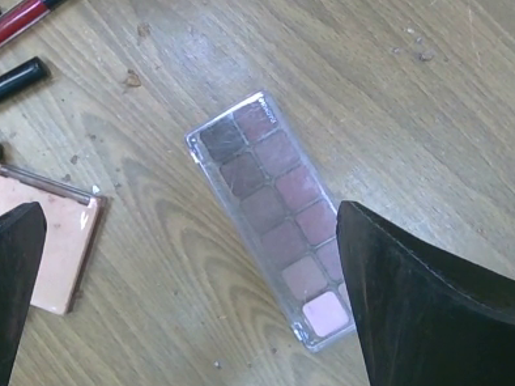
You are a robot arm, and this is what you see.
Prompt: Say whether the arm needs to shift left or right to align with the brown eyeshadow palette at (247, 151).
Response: right

